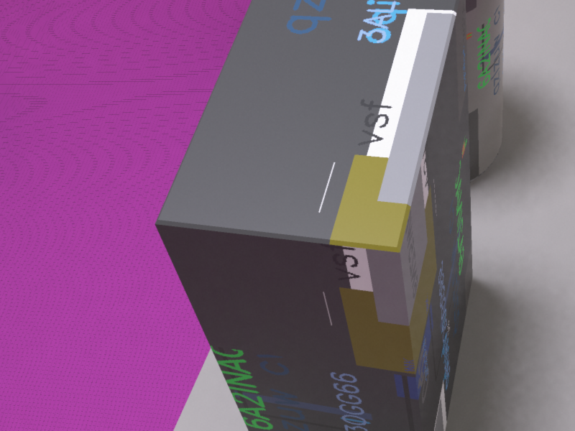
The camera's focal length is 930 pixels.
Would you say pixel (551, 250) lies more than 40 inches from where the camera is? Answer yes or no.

No.

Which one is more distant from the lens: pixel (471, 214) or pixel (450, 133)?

Pixel (471, 214).

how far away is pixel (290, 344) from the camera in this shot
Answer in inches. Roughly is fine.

10 inches.

